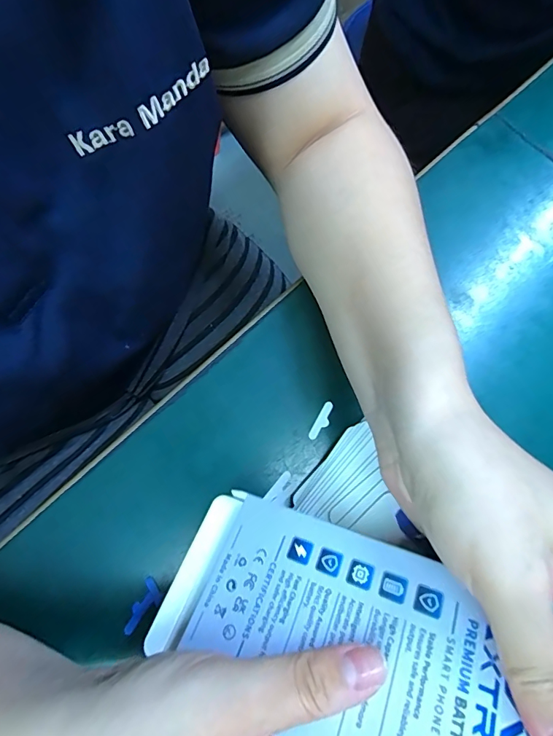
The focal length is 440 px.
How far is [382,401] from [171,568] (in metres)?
0.159

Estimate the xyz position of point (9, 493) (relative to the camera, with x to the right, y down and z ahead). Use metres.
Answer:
(-0.223, 0.105, 0.363)

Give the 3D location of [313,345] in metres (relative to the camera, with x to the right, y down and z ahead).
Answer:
(0.025, -0.015, 0.292)

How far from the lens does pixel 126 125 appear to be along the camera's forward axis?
185mm

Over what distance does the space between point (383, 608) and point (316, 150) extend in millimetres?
247

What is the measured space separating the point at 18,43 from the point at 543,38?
1.752ft

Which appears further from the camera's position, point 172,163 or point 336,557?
point 172,163

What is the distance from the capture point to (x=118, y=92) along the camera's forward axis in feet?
0.578

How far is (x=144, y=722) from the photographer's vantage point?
0.140 metres

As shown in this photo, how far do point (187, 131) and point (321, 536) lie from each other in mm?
196

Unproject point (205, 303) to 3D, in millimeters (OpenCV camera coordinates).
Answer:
(-70, -64, 431)

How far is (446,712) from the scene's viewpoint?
14.8 cm

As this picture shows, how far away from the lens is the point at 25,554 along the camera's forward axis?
0.252 m

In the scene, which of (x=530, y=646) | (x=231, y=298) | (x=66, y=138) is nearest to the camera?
(x=530, y=646)

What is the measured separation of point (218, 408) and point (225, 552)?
100 millimetres

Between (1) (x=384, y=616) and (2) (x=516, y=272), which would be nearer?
(1) (x=384, y=616)

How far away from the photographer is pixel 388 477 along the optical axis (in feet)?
0.636

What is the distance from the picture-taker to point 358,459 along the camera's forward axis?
0.241m

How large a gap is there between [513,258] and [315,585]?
26.4 centimetres

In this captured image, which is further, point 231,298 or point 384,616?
point 231,298

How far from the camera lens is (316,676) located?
5.89 inches

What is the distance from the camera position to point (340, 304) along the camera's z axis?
234 millimetres

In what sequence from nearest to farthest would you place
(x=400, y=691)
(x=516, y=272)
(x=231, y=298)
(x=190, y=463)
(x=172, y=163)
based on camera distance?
(x=400, y=691) < (x=172, y=163) < (x=190, y=463) < (x=516, y=272) < (x=231, y=298)
